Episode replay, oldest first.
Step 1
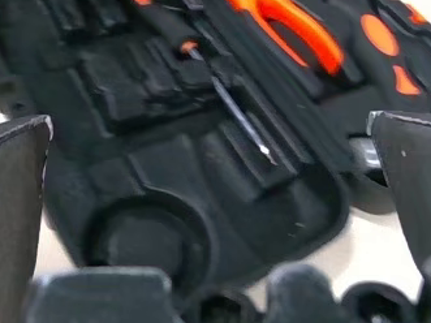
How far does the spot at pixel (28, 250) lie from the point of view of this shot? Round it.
8cm
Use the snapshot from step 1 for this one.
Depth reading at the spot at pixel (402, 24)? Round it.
35cm
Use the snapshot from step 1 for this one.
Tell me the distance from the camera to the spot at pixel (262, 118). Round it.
28cm
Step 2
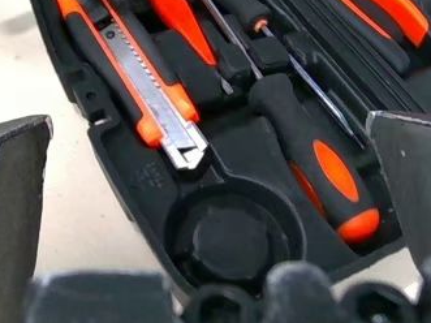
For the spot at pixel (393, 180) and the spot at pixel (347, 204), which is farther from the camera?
the spot at pixel (347, 204)
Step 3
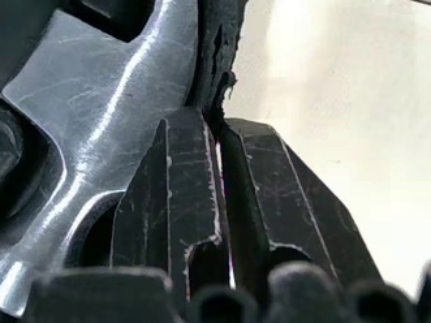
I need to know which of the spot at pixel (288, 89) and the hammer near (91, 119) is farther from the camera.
the spot at pixel (288, 89)
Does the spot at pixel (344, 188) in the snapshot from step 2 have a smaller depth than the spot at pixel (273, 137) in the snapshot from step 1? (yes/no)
yes
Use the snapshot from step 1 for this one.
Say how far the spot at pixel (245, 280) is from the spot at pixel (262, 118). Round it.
9cm
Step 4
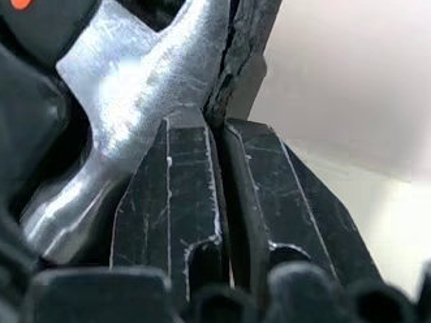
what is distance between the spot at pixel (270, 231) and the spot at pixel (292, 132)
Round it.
14cm
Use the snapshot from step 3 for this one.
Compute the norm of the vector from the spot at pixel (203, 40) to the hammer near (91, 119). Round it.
3cm
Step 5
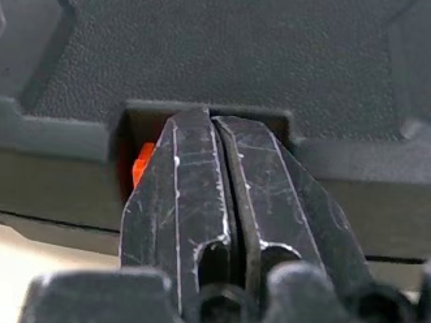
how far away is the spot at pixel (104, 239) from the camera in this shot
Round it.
13cm
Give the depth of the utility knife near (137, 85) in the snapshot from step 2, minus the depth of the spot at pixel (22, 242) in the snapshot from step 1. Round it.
16cm
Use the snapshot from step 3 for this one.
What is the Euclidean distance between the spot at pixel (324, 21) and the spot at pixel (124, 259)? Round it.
10cm
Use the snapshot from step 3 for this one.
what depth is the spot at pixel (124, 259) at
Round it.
7cm
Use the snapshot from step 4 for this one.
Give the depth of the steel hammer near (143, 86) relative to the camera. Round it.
12cm
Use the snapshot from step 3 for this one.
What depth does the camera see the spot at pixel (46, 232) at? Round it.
11cm
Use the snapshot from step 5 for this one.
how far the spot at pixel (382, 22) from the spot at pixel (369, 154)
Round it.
4cm
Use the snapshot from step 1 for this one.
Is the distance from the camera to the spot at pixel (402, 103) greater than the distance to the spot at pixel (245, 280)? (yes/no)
yes
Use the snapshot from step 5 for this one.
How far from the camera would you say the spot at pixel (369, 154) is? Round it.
10cm
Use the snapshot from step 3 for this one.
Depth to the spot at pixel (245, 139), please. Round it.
10cm
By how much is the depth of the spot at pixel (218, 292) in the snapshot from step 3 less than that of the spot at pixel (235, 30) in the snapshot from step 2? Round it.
22cm
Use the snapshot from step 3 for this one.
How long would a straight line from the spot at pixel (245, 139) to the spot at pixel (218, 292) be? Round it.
4cm
